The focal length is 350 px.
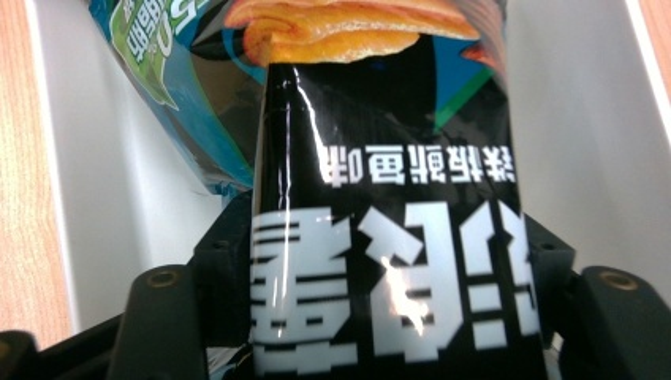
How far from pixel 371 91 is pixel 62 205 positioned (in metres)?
0.125

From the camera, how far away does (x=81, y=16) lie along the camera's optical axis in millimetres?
145

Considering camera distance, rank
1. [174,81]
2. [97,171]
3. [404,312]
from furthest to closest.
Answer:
[97,171] → [174,81] → [404,312]

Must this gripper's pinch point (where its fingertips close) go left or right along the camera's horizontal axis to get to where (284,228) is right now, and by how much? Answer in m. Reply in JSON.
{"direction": "left", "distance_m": 0.017}

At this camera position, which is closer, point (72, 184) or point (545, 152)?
point (72, 184)

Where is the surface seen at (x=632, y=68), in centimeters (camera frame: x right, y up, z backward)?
(10.2, 4.1, -11.7)

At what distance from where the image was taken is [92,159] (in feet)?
0.458

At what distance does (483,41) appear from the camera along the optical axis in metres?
0.064

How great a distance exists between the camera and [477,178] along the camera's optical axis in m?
0.061

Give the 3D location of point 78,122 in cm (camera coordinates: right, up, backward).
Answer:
(-10.3, 2.7, -13.7)

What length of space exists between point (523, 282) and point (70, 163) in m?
0.153

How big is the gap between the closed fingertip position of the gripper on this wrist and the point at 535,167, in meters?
0.100

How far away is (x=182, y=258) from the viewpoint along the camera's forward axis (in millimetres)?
153

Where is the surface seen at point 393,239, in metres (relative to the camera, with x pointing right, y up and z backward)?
(0.010, -0.009, -0.059)

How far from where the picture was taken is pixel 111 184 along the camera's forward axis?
5.74 inches

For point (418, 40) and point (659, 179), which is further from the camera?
point (659, 179)

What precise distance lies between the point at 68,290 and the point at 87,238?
0.79 inches

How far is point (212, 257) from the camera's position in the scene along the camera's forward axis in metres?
0.072

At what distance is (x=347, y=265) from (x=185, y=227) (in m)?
0.120

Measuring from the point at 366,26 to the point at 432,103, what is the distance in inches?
0.72

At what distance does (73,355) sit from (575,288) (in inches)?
3.84

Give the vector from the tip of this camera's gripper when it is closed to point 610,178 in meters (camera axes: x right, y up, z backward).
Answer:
(0.096, 0.011, -0.018)

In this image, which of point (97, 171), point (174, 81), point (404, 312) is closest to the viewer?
point (404, 312)

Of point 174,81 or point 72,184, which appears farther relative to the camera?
point 72,184

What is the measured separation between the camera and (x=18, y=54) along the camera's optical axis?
0.497ft

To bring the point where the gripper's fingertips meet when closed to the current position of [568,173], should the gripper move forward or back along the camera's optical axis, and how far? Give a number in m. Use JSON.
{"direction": "forward", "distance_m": 0.033}

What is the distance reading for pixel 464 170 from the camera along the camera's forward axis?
6.1 cm
